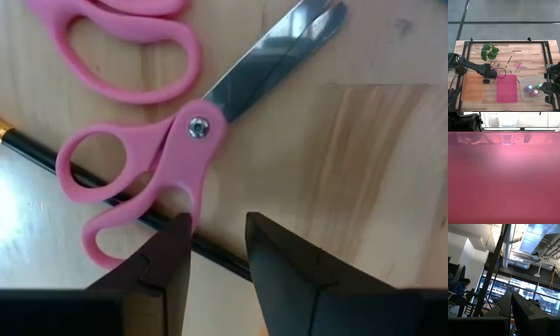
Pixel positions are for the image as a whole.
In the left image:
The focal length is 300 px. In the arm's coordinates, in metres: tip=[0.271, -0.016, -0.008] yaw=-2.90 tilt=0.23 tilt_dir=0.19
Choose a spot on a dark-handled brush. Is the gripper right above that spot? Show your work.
Dark-handled brush: at (31, 145)
Spot straight below the gripper: (223, 211)
Gap right in the picture ≈ -0.081 m
Gap up in the picture ≈ 0.024 m
Picture right, in the arm's axes = (cos(yaw), sin(yaw)) = (cos(-2.90), sin(-2.90)) = (-0.971, -0.239)
Picture up, in the arm's axes = (-sin(yaw), cos(yaw)) = (0.239, -0.971)
Move = gap right · picture right + gap up · picture up = -0.081 · (-0.971, -0.239) + 0.024 · (0.239, -0.971) = (0.084, -0.004) m
Target = tip + move = (0.271, -0.016) + (0.084, -0.004) = (0.355, -0.020) m
Distance to move = √(0.084² + (-0.004)²) = 0.084 m
Lined up (within 0.02 m)? 0.084 ≥ 0.02, so no
